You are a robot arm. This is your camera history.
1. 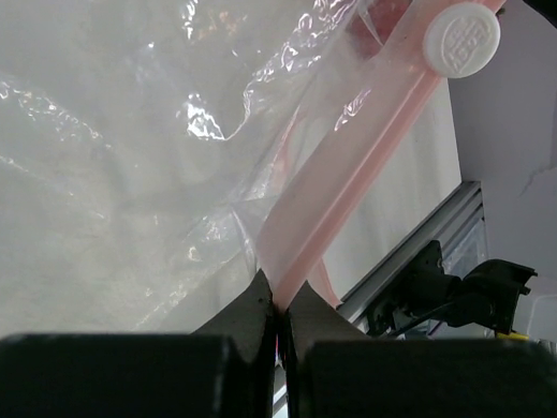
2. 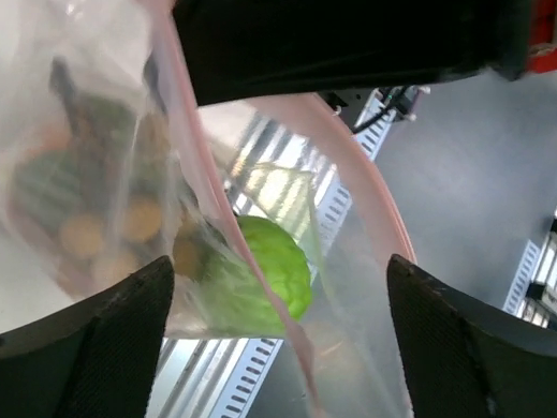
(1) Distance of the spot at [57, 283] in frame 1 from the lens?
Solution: Approximately 10.3 inches.
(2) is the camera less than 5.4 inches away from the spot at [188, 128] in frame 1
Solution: No.
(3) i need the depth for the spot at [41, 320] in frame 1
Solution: Approximately 10.1 inches.
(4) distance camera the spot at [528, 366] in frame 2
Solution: Approximately 2.5 inches.
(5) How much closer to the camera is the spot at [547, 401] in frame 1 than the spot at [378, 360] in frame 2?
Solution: 19.7 inches.
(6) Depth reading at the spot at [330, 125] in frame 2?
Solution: Approximately 5.4 inches.
